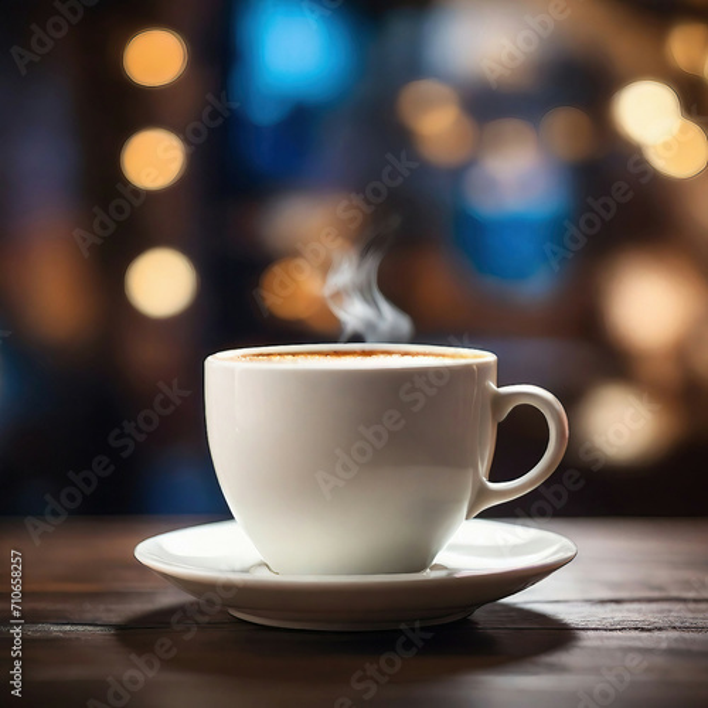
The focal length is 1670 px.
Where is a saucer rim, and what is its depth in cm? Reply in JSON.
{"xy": [350, 578], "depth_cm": 51.4}
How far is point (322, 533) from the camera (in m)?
0.549
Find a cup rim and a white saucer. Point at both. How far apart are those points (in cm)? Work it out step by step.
Cup rim: at (340, 366), depth ≈ 54.2 cm
White saucer: at (356, 595), depth ≈ 50.9 cm
Offset across the image ≈ 7.0 cm
Depth offset = 54.2 - 50.9 = 3.3 cm
Straight-line distance = √(offset across the image² + depth offset²) = √(7.0² + 3.3²) = 7.7 cm
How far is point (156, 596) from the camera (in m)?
0.590
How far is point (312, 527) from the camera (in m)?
0.549
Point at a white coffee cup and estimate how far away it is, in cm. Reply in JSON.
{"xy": [361, 449], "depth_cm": 53.6}
